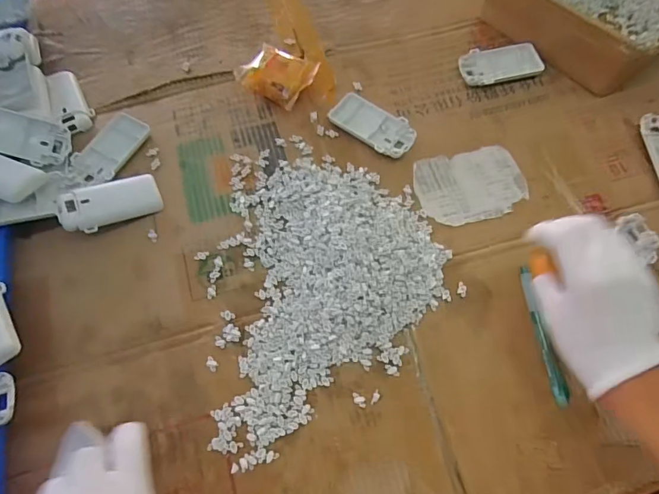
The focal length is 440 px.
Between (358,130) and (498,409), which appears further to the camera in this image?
(358,130)

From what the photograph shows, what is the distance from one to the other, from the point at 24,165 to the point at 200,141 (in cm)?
17.3

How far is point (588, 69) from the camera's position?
0.496 meters

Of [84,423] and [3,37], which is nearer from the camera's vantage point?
[84,423]

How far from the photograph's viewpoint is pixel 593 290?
322 mm

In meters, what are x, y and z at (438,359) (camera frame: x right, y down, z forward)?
(0.099, 0.103, 0.402)

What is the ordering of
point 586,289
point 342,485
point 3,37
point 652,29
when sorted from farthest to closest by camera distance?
point 652,29, point 3,37, point 342,485, point 586,289

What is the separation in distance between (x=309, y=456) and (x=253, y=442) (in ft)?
0.159

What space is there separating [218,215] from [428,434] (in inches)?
11.36

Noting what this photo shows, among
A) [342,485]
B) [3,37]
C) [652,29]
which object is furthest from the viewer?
[652,29]

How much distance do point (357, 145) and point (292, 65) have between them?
11.9 centimetres

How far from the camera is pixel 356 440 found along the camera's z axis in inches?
14.84

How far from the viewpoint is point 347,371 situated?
1.301ft

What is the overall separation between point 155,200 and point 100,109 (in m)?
0.152

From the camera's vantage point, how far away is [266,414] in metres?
0.382

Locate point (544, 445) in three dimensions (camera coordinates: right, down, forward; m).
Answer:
(0.183, 0.169, 0.375)

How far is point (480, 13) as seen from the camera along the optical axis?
0.561 meters

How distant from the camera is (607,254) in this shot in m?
0.323

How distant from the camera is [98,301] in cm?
42.3

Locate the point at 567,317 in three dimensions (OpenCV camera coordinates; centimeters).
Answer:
(18.0, 5.4, 33.3)

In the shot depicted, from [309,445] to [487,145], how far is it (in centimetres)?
36.3

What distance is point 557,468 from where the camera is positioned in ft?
1.209

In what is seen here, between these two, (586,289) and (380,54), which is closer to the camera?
(586,289)
